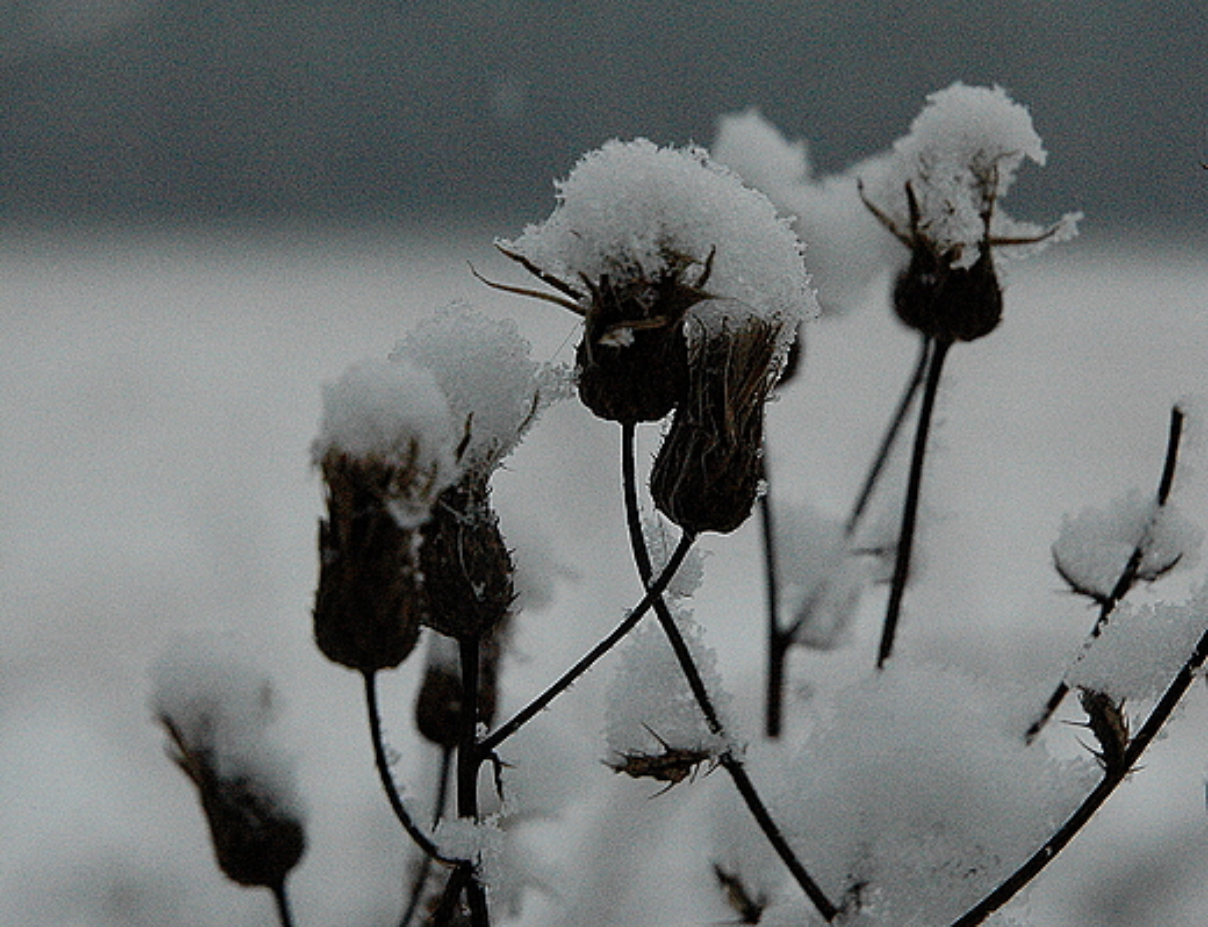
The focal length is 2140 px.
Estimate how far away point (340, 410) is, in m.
0.16
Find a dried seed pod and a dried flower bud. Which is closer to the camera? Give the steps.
Dried seed pod: at (365, 570), depth: about 16.2 cm
Dried flower bud: at (231, 760), depth: about 19.9 cm
Comparison: 16.2 < 19.9
Closer: dried seed pod
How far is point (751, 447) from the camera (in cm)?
17.3
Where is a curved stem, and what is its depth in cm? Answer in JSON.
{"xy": [1125, 572], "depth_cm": 19.8}
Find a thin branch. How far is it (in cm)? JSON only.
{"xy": [911, 502], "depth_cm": 20.8}
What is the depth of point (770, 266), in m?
0.17
